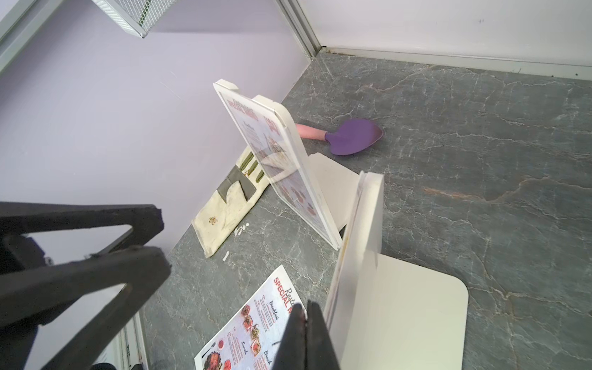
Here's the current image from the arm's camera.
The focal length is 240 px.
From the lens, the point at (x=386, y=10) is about 40.3 cm away.
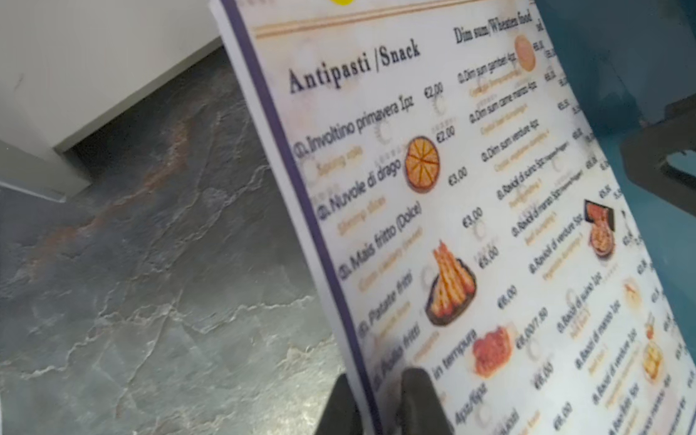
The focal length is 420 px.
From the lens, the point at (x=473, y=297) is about 11.7 cm away.
